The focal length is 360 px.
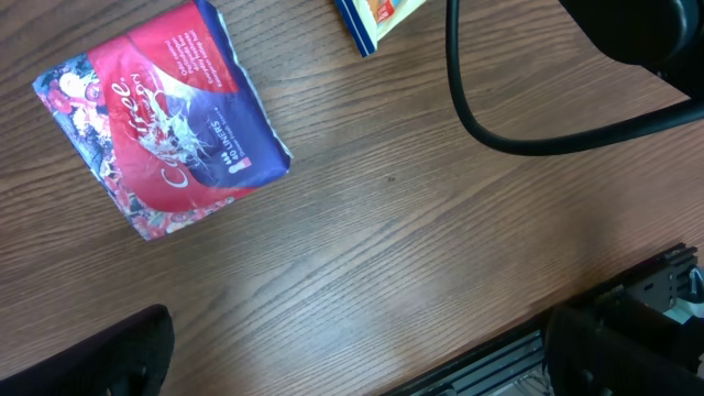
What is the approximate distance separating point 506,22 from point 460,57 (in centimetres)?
5.8

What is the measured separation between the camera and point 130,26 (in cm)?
26.6

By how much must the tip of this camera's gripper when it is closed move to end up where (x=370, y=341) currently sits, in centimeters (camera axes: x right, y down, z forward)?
(2.0, 12.4, 30.1)

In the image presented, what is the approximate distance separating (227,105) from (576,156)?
1.234ft

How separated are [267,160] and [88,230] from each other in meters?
0.169

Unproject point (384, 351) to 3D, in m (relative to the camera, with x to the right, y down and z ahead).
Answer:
(0.036, 0.173, 0.405)

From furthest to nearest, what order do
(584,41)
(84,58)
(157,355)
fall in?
(584,41) > (84,58) > (157,355)

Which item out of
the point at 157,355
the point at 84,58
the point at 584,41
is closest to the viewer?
the point at 157,355

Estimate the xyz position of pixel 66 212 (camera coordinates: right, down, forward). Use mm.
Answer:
(-232, 11, 286)

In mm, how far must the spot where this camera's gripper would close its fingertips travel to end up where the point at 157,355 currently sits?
49

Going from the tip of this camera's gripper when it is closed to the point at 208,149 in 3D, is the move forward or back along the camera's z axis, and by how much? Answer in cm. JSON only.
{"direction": "forward", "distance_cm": 15.1}

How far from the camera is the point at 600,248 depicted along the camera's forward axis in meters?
0.449

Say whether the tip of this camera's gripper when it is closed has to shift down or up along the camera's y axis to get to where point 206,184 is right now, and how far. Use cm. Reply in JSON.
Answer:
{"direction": "up", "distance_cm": 4.4}

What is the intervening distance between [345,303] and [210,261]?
0.142 meters

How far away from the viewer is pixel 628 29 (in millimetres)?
118

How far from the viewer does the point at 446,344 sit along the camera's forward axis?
0.426 meters

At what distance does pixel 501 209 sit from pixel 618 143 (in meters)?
0.167

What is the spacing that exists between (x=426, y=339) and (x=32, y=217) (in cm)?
39.5

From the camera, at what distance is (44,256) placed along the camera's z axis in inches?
11.43

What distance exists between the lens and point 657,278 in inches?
18.06

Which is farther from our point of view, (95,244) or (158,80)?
(95,244)

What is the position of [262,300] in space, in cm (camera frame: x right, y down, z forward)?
(-8.9, 10.0, 35.0)

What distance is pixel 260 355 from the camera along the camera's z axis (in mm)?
365

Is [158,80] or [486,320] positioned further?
[486,320]

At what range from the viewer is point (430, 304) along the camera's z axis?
404 millimetres

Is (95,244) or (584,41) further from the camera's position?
(584,41)

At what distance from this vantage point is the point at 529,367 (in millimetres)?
457
